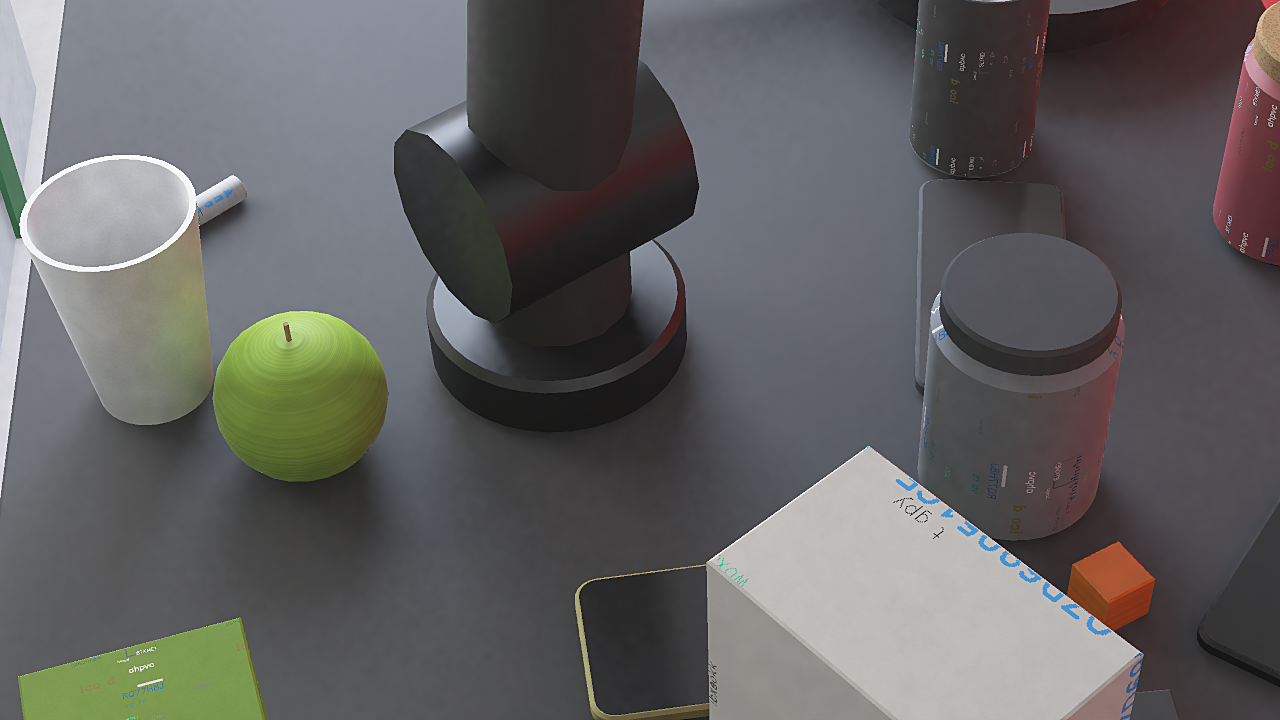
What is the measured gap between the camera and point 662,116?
96.8cm

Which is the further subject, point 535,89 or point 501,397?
point 501,397

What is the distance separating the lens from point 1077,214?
1.12 metres

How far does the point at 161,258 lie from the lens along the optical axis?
0.96 m

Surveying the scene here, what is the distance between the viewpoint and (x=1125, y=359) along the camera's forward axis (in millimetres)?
1050

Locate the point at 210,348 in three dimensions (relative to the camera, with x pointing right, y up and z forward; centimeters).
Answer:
(-20.9, 0.6, 104.9)

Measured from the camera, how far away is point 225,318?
1.09m

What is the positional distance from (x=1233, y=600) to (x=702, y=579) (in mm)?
231

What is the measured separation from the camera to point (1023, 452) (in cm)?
92.3

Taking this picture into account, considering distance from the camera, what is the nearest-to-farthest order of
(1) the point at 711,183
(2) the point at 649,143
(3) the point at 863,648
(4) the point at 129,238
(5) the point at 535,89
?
(3) the point at 863,648 → (5) the point at 535,89 → (2) the point at 649,143 → (4) the point at 129,238 → (1) the point at 711,183

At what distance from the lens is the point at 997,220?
3.645 feet

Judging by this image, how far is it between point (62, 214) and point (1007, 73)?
471 mm

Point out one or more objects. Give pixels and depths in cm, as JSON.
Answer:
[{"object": "cup", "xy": [133, 302], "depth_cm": 97.2}, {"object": "jar", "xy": [1020, 384], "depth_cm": 89.8}]

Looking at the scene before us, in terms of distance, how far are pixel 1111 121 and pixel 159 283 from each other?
1.723ft

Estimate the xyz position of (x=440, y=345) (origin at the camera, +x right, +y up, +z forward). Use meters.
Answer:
(-0.095, 0.007, 1.028)

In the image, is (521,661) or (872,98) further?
(872,98)

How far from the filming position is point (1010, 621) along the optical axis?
0.56 metres

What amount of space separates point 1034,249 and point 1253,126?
18.2 centimetres
